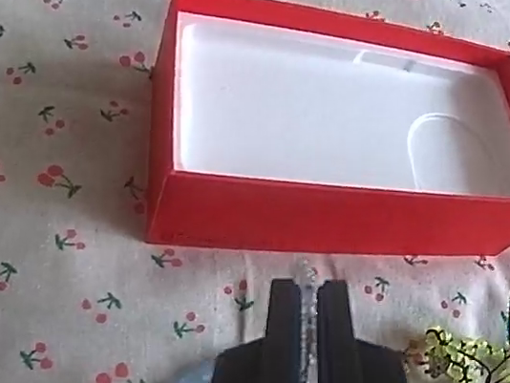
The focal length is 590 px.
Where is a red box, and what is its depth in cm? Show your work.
Position in the image: (285, 113)
Edges: (352, 253), (366, 18)
Apparent size = √((366 - 352)² + (253 - 18)²) = 235 px
Physical size ≈ 10.8 cm
Distance from the camera = focal length · physical size / apparent size = 590 · 10.8 / 235 = 27.1 cm
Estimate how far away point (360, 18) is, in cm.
26.4
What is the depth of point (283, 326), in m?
0.102
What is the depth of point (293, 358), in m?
0.094
